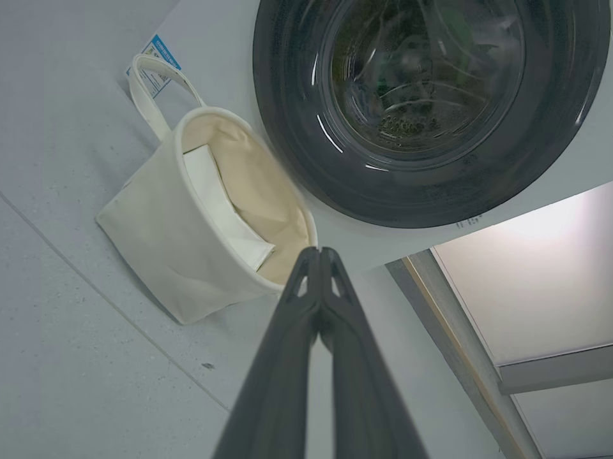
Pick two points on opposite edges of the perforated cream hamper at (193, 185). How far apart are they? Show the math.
Physical span ≈ 28.9 cm
Edges: (117, 247), (256, 134)
Span in the image = √((256 − 117)² + (247 − 134)²) = 179 px
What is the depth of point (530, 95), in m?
0.433
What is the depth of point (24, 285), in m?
0.379
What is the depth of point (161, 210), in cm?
40.3
